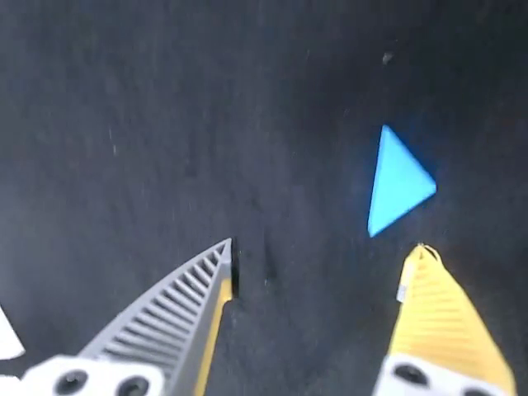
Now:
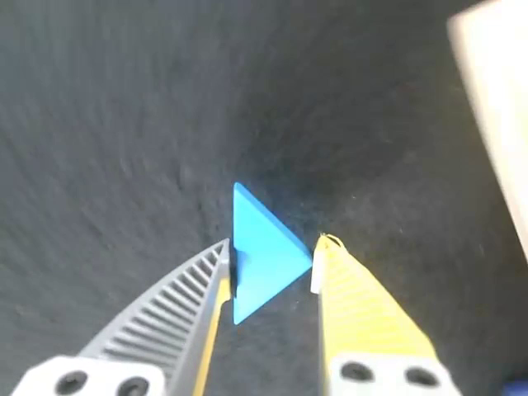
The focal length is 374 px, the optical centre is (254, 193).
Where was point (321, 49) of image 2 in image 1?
out of view
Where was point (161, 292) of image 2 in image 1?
on the gripper
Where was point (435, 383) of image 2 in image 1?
on the gripper
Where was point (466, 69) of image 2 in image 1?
out of view
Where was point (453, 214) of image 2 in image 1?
out of view
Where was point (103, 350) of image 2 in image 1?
on the gripper
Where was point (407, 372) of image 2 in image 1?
on the gripper
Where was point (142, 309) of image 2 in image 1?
on the gripper
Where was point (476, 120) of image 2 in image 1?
out of view
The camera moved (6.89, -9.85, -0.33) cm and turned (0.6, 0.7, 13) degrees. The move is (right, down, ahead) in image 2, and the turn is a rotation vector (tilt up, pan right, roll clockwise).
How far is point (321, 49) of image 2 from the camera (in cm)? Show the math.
Match in image 1: out of view, so can't triangulate
Depth by eye ≈ 12.8 cm
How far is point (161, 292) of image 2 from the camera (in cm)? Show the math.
Match in image 1: it moves with the camera, so can't triangulate
Depth by eye ≈ 9.9 cm
